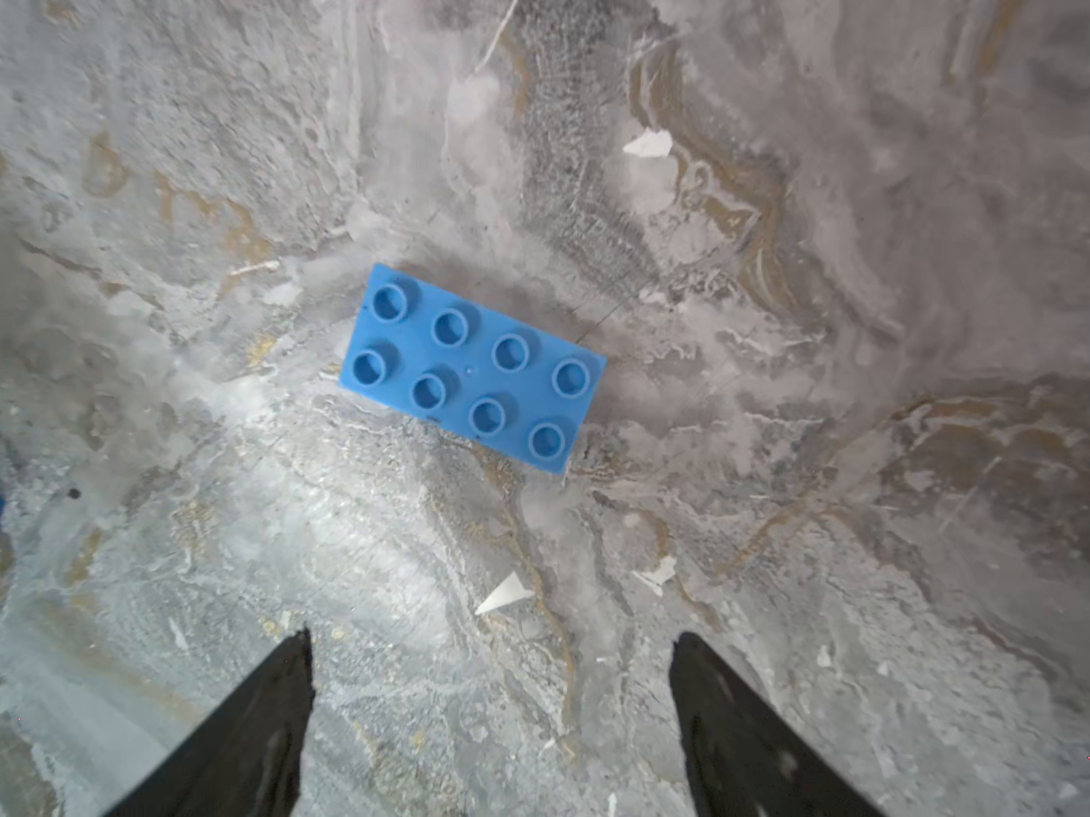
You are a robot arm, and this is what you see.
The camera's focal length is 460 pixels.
depth to the joined blue brick at [449, 361]: 4.7 inches
the joined blue brick at [449, 361] - width: 1.2 inches
approx. length of the joined blue brick at [449, 361]: 2.5 inches
